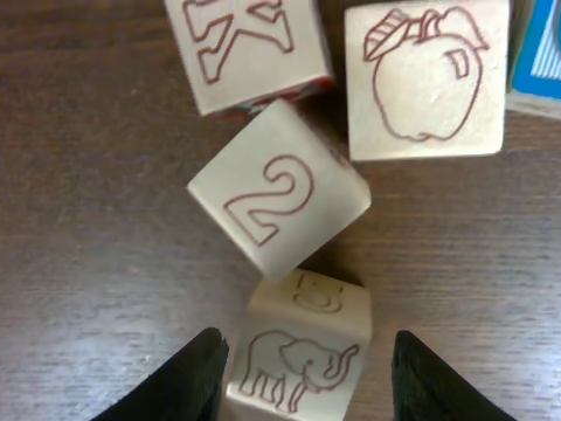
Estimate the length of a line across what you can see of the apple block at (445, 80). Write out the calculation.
Real size ≈ 3.1 cm
Opposite edges: (346, 80), (505, 80)
Size in pixels = 505 − 346 = 159 px
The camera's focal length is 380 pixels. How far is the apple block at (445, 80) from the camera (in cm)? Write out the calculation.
Distance from the camera = focal length × real size / size in pixels = 380 × 3.1 / 159 = 7.4 cm
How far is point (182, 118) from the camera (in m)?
0.115
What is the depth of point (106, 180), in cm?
12.2
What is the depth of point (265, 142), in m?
0.081
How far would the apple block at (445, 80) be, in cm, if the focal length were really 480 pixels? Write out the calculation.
Distance from the camera = focal length × real size / size in pixels = 480 × 3.1 / 159 = 9.4 cm
